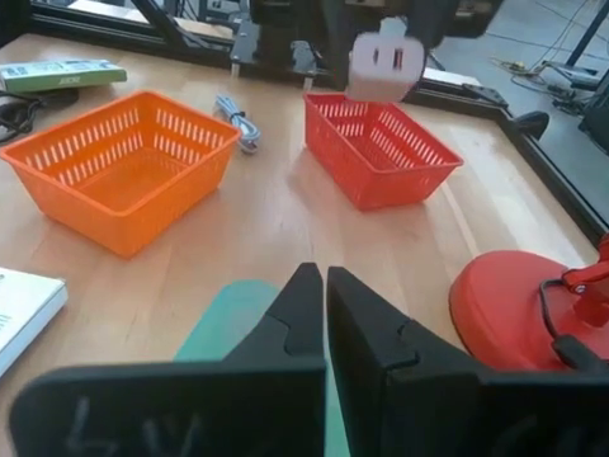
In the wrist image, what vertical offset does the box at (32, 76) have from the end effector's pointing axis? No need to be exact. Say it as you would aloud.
five centimetres up
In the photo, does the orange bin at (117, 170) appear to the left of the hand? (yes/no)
yes
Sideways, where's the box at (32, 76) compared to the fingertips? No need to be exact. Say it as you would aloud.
twenty-seven centimetres to the left
